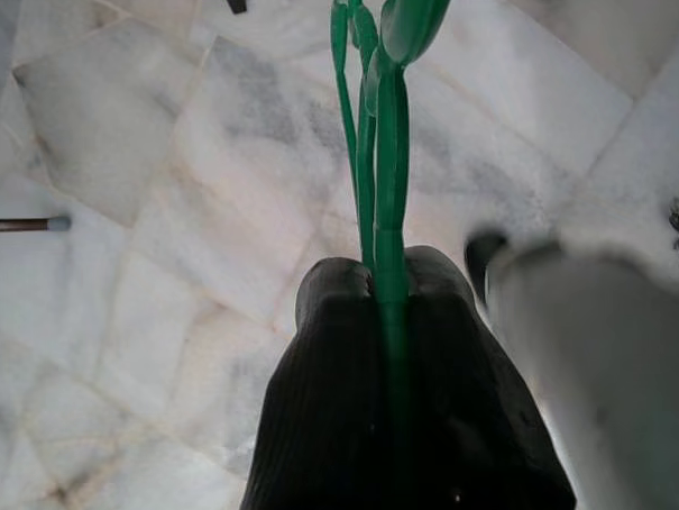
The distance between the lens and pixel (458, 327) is 6.5 cm.
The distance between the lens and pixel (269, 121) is 66.2 cm.
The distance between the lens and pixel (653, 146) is 55.8 cm.
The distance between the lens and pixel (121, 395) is 79.8 cm.
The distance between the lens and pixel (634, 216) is 57.3 cm.
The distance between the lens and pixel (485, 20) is 58.2 cm.
